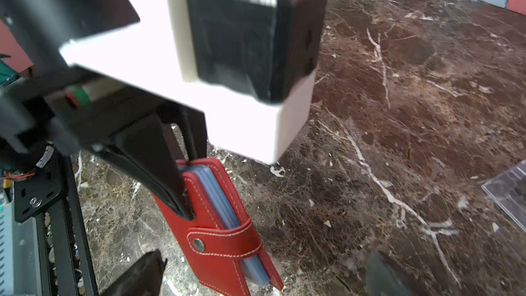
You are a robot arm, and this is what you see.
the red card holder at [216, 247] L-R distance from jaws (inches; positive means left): 1.1
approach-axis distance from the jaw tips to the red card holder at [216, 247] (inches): 1.5
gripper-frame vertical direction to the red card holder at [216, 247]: down
